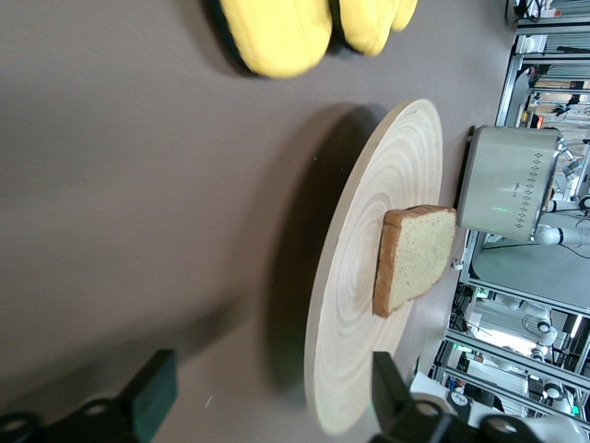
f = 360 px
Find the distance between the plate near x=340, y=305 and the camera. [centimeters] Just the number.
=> 28
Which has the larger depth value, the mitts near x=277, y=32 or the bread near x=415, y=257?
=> bread
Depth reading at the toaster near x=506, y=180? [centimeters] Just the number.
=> 81
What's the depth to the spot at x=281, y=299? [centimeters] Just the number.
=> 25
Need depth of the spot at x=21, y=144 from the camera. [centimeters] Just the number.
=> 10
